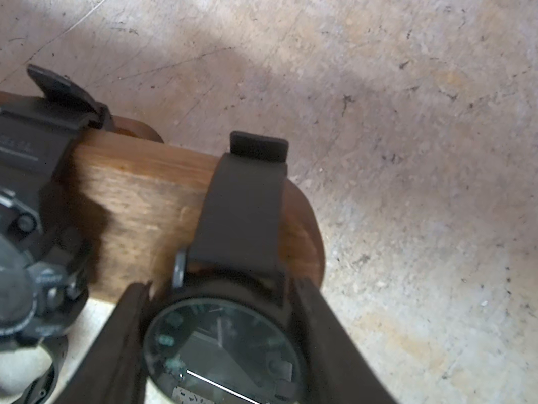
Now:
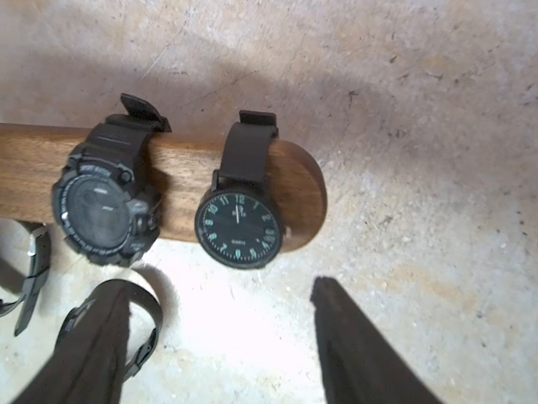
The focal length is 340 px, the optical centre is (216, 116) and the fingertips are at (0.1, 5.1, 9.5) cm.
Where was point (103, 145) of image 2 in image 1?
out of view
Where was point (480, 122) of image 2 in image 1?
[488, 159]
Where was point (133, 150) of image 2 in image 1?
[44, 171]
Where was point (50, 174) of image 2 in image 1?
out of view
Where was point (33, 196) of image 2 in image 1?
out of view
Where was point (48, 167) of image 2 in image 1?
out of view
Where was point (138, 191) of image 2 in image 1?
[49, 246]
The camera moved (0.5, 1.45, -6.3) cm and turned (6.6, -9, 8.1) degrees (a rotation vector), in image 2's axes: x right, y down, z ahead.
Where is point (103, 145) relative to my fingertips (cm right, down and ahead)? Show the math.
Match in image 1: out of view, so can't triangulate
Estimated depth ≈ 16.1 cm
Right of the camera = (x - centre x) × depth / focal length = (103 - 216) × 16.1 / 340 = -5.4 cm
Down from the camera = (y - centre y) × depth / focal length = (145 - 116) × 16.1 / 340 = 1.4 cm
From the fingertips = (right, down, depth) - fingertips = (-5.4, 1.4, 16.1) - (0.1, 5.1, 9.5) = (-5.5, -3.7, 6.6) cm
If I closed now, would that point be between the fingertips? no
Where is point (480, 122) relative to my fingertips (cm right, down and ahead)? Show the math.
Match in image 1: (488, 159)
Lens distortion: small
Corrected for the turn = (488, 159) rotated by (-6.6, 9, -8.1) degrees = (602, 159)
Parallax in x = 602 - 480 = 122 px
Pixels from centre = 602 - 216 = 386 px
Depth = (focal length × move right - pixels from centre × move ahead) / parallax = (340 × 0.5 - 386 × (-6.3)) / 122 = (170 - (-2431.8)) / 122 = 2601.8 / 122 = 21.3 cm
Right of the camera = (x - centre x) × depth / focal length = (480 - 216) × 21.3 / 340 = 16.5 cm
Down from the camera = (y - centre y) × depth / focal length = (122 - 116) × 21.3 / 340 = 0.4 cm
From the fingertips = (right, down, depth) - fingertips = (16.5, 0.4, 21.3) - (0.1, 5.1, 9.5) = (16.4, -4.7, 11.8) cm
If I closed now, would that point be between the fingertips? no
